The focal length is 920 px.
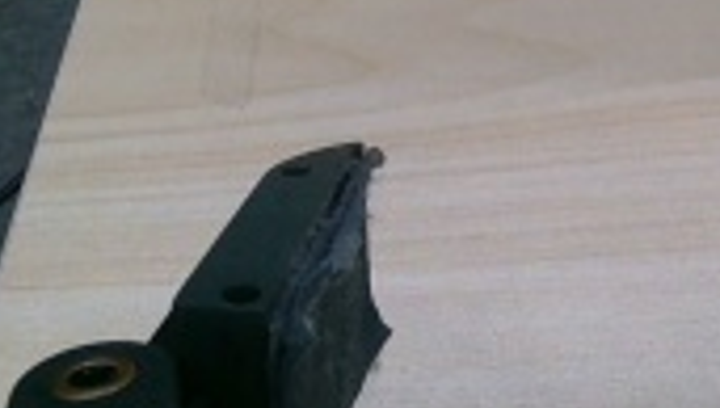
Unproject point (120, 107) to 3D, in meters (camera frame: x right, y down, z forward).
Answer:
(-0.044, -0.018, 0.179)

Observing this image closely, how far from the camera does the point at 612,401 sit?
13.2cm

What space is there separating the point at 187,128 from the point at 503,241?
0.206 feet

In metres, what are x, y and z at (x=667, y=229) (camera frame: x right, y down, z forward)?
(0.052, 0.004, 0.150)

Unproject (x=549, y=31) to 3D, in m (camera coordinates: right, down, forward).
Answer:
(0.039, -0.036, 0.185)

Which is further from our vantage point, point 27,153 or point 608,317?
point 27,153

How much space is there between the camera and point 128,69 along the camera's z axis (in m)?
0.19

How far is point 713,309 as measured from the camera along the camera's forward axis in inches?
5.50

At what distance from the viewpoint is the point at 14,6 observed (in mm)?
1186

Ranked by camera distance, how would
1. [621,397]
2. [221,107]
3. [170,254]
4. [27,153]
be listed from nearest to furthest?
1. [621,397]
2. [170,254]
3. [221,107]
4. [27,153]

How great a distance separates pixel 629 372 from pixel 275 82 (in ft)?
0.29

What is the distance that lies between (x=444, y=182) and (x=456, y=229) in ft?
0.03

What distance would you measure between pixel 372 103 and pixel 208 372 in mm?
107

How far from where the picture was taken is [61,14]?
116.9 centimetres

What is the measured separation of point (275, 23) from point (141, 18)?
28 millimetres

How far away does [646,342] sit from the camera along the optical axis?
137mm

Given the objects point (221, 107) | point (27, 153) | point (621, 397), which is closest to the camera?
point (621, 397)

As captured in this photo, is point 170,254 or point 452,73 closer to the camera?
point 170,254

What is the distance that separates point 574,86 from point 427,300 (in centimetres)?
5.7

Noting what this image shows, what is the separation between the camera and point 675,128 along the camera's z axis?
16.5 centimetres

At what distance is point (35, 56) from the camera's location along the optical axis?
3.688ft

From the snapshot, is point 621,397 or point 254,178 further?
point 254,178

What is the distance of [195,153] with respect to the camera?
17.1 centimetres
